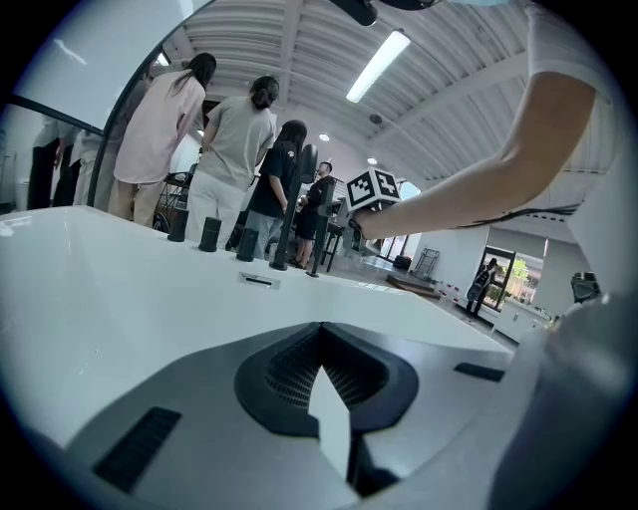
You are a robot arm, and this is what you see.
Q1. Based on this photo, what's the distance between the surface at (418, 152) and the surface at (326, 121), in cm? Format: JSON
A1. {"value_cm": 188.1}

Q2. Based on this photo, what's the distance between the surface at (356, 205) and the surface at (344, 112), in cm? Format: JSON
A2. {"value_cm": 301.0}

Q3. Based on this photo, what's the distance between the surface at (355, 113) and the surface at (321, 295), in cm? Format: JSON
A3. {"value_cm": 303.6}

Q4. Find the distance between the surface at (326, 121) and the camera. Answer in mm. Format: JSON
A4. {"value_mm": 2343}

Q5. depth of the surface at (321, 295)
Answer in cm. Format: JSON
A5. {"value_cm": 42.7}

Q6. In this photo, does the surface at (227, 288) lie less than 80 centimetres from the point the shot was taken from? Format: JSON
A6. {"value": true}

